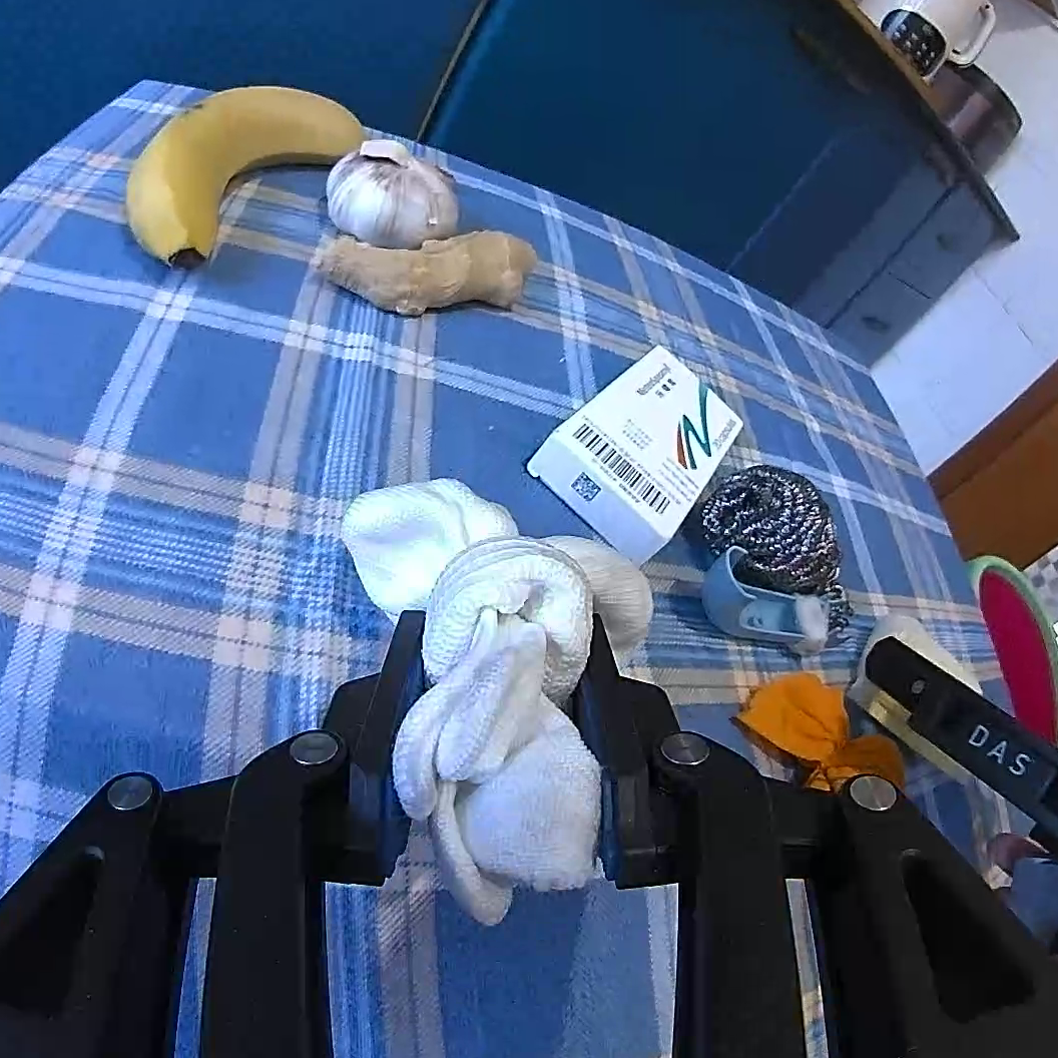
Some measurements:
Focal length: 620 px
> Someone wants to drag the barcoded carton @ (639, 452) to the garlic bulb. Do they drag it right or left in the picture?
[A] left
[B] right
[A] left
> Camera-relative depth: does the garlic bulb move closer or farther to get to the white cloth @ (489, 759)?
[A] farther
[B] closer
[B] closer
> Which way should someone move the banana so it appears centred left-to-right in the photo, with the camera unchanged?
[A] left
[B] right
[B] right
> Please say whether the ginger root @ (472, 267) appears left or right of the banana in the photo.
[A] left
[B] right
[B] right
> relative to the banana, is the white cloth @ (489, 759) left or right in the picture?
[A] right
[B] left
[A] right
